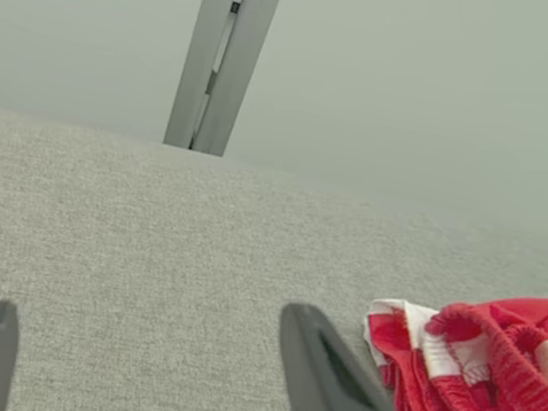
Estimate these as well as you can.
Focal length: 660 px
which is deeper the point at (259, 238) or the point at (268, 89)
the point at (268, 89)
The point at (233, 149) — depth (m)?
roughly 0.802 metres
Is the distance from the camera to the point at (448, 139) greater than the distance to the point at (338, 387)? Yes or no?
yes
